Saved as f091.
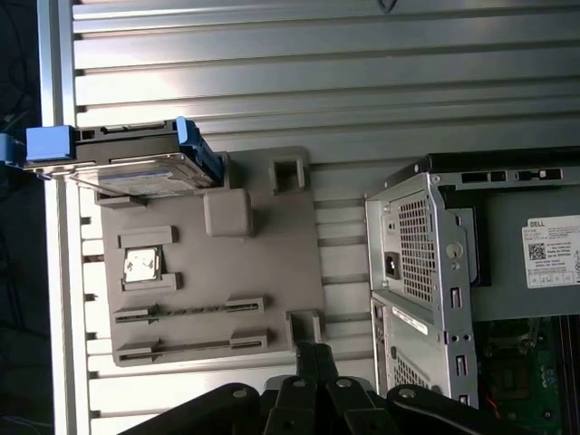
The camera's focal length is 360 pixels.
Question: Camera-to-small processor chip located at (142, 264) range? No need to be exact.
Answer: 35 cm.

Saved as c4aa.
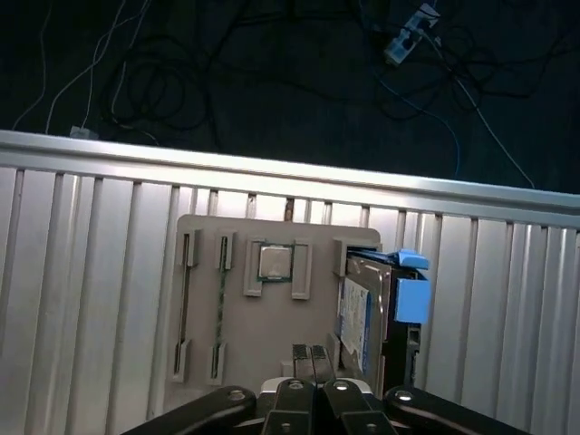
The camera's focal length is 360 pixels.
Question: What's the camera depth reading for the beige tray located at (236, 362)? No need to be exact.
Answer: 36 cm.

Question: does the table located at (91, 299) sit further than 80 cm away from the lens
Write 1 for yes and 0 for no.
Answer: 0

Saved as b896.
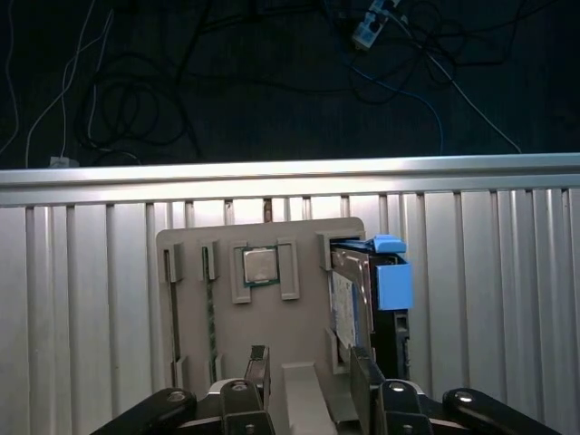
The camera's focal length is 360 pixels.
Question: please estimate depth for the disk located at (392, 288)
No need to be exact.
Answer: 21 cm.

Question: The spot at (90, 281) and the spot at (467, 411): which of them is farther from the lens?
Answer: The spot at (90, 281).

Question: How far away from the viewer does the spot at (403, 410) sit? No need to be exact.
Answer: 9 cm.

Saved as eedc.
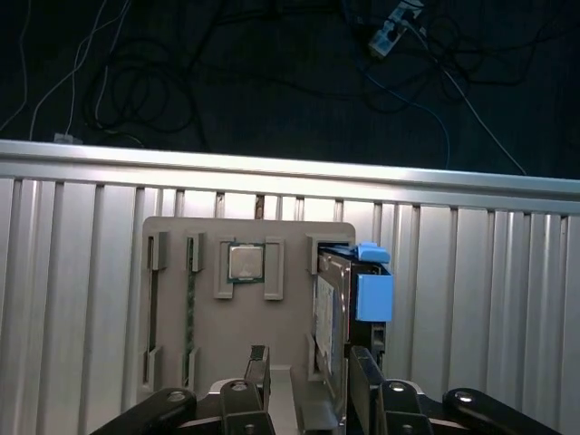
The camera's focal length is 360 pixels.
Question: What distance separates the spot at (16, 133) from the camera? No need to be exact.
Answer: 117 cm.

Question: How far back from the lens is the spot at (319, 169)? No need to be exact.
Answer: 36 cm.

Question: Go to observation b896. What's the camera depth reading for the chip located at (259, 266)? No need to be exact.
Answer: 35 cm.

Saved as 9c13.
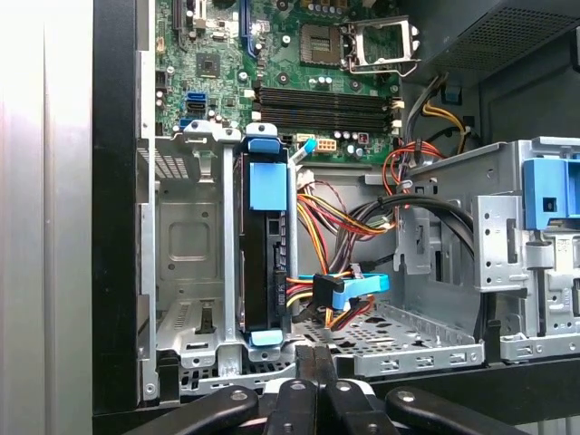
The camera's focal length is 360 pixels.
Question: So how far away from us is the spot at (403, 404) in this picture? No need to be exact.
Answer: 10 cm.

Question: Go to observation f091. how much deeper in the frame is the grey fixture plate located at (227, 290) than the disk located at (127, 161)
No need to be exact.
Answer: 14 cm.

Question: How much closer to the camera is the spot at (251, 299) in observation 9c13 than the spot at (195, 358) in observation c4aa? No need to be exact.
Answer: 16 cm.

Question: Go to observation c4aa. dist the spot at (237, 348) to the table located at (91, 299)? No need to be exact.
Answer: 16 cm.

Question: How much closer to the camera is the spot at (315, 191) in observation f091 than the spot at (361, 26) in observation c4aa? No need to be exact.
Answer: 84 cm.

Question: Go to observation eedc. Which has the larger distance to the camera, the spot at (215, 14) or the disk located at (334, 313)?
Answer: The spot at (215, 14).

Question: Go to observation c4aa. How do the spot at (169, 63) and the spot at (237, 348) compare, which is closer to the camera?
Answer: The spot at (237, 348).

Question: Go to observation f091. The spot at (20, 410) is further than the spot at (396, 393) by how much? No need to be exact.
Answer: 104 cm.

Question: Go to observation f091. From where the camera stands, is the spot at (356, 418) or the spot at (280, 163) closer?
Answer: The spot at (356, 418).

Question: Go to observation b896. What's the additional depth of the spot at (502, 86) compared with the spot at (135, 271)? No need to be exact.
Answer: 87 cm.

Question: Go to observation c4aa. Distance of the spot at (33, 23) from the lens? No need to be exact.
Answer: 121 cm.

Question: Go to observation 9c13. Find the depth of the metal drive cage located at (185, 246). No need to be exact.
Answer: 34 cm.

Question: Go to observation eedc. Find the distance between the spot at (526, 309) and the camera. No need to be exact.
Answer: 37 cm.

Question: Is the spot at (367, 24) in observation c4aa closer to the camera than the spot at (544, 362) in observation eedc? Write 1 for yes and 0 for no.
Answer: 0

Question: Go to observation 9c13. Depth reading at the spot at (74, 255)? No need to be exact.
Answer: 32 cm.

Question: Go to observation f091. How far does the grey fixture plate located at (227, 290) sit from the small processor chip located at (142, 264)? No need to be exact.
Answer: 9 cm.

